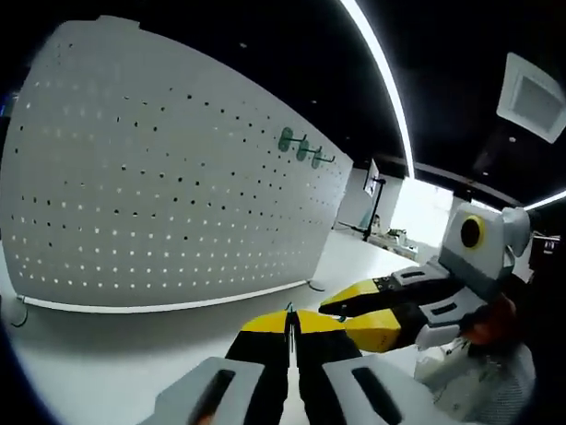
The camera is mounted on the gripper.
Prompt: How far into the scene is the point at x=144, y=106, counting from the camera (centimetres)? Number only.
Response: 15.5

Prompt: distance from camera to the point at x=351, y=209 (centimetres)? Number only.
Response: 515.4

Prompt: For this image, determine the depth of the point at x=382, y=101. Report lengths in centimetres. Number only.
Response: 251.7

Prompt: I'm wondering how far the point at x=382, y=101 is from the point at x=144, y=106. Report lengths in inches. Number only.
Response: 133.6

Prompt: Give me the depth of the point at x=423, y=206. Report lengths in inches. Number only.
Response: 174.9

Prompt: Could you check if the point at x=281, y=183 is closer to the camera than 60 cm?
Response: Yes.

